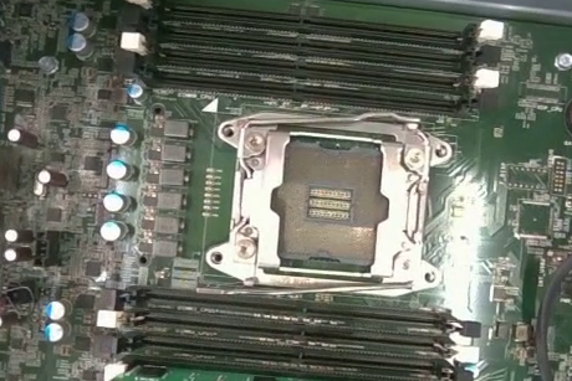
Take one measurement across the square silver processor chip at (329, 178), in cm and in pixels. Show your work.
Actual size ≈ 7.7 cm
Endpoints: (327, 290), (331, 118)
Apparent size = √((331 - 327)² + (290 - 118)²) = 172 px
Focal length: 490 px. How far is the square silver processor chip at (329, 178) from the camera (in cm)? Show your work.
Depth = focal length · actual size / apparent size = 490 · 7.7 / 172 = 21.9 cm
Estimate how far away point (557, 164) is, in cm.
22.2
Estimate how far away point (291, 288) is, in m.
0.218
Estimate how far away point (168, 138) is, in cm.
21.7
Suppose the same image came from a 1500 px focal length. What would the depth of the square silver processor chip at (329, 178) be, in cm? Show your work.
Depth = focal length · actual size / apparent size = 1500 · 7.7 / 172 = 67.2 cm
